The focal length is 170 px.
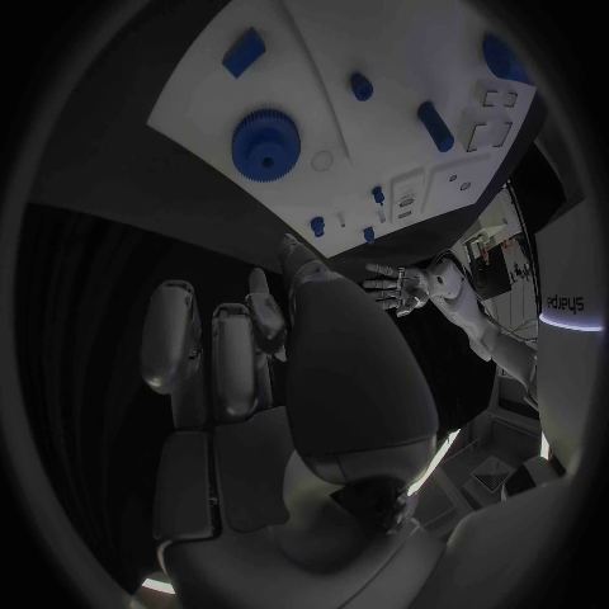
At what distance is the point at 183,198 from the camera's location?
155 mm

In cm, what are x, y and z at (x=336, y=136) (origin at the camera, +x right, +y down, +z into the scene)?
(3.5, -12.9, 13.2)

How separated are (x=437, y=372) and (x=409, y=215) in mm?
1111

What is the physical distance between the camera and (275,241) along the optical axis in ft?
0.98

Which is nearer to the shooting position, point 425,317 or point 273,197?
point 273,197

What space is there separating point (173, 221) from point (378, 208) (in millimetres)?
315

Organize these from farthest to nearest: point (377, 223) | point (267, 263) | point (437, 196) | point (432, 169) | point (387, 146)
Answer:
point (267, 263) > point (377, 223) > point (437, 196) > point (432, 169) > point (387, 146)

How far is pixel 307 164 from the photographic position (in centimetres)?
15.9

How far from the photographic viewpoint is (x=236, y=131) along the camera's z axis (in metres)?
0.10

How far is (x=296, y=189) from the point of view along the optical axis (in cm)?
19.2

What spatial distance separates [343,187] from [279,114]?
0.399 feet

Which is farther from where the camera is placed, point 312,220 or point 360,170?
point 312,220

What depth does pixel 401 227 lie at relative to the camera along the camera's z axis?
0.33m

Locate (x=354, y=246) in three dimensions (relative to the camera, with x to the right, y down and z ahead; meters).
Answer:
(0.127, -0.107, 0.381)

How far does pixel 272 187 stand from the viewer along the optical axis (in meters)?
0.18

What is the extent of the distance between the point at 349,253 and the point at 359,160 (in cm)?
27.8

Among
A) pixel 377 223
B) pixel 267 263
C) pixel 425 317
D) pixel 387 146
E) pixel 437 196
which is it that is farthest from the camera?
pixel 425 317

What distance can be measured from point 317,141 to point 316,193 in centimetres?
6.9

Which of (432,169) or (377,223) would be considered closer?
(432,169)

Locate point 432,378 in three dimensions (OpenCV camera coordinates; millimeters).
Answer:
(887, 406, 906)

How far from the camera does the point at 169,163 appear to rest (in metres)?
0.11

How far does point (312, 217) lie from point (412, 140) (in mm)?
164

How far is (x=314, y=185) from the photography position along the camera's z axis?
0.19 metres
